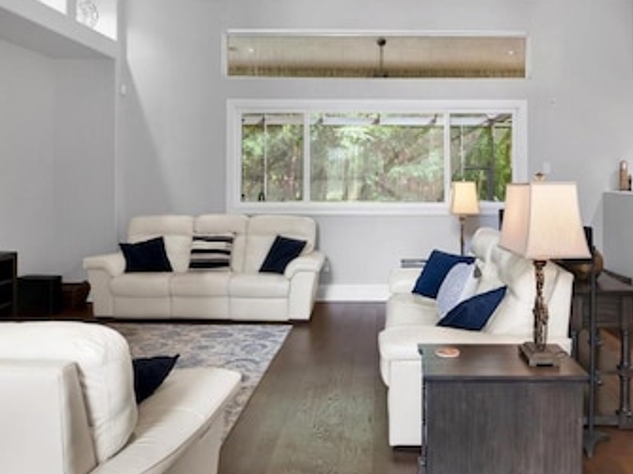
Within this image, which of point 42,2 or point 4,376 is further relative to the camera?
point 42,2

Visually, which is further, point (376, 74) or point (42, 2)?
point (376, 74)

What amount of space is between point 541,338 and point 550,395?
27cm

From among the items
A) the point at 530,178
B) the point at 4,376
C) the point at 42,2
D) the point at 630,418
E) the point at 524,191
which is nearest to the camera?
the point at 4,376

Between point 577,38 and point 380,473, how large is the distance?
196 inches

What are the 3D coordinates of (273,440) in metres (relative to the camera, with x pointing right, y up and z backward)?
(-0.21, -1.04, -3.18)

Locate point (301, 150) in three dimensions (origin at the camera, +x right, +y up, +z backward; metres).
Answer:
(-0.15, 0.95, -6.33)

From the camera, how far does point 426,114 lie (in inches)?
241

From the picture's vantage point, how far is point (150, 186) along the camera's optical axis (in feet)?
21.1

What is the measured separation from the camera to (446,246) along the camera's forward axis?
6.17m

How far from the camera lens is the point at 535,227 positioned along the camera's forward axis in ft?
7.61

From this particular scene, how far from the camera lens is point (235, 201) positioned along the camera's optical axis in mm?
6402

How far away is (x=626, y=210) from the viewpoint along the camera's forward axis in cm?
543

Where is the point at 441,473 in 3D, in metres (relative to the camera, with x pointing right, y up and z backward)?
(0.50, -0.92, -2.38)

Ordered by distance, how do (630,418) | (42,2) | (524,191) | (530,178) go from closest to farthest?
(524,191) < (630,418) < (42,2) < (530,178)

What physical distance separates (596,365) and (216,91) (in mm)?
4687

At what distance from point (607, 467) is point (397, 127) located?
4.12m

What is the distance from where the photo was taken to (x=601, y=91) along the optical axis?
5787 millimetres

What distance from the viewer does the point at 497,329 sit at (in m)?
2.91

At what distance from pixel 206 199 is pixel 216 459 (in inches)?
164

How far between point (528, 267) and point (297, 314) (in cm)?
288

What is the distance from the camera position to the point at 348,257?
6273 millimetres

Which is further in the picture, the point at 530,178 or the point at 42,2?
the point at 530,178
